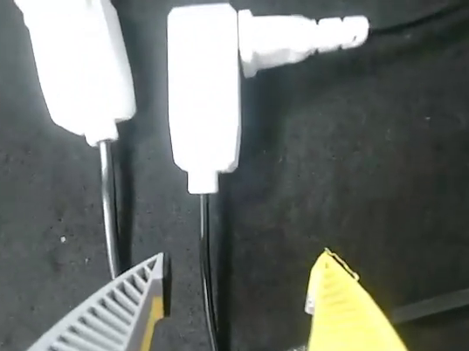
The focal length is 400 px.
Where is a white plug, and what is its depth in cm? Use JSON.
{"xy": [300, 37], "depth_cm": 11.6}
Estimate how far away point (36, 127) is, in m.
0.163
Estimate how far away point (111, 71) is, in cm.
13.7
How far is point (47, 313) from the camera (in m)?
0.157
